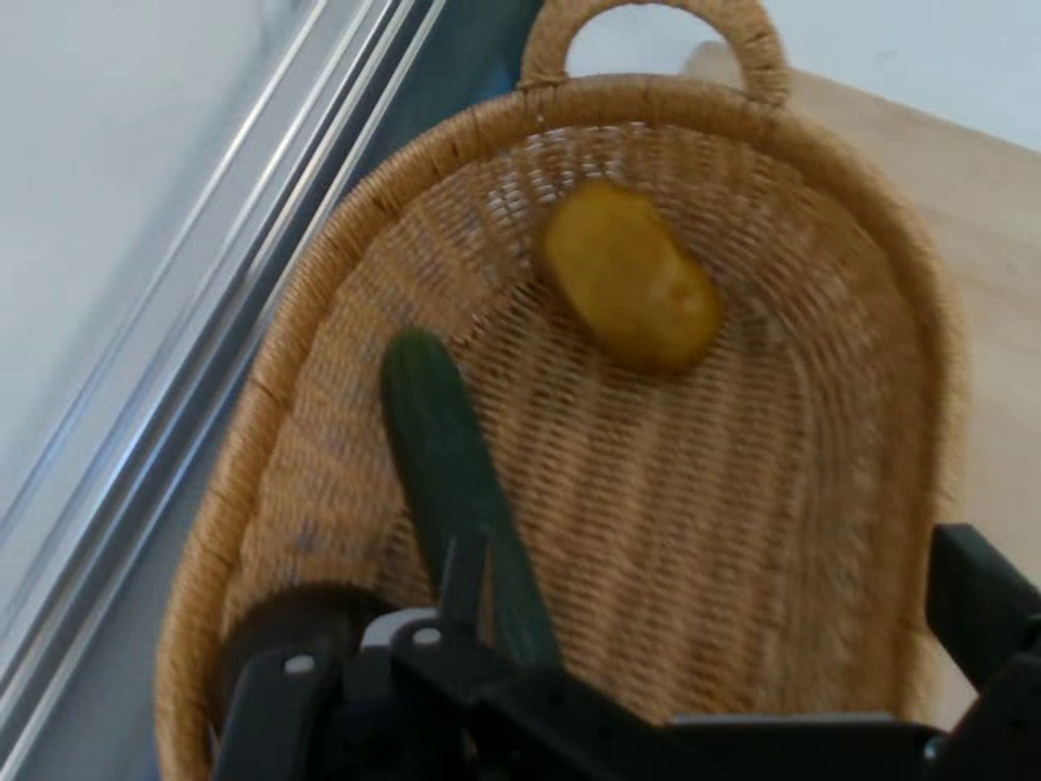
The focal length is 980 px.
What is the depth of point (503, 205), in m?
0.45
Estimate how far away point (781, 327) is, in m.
0.42
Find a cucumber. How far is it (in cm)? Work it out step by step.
Pixel: (446, 471)
Endpoints: (413, 522), (503, 489)
Apparent size = sqrt((503 - 413)**2 + (522 - 489)**2) = 96 px
True size ~ 3.8 cm
Distance = focal length * true size / apparent size = 980 * 3.8 / 96 = 38.8 cm
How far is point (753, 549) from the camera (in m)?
0.39
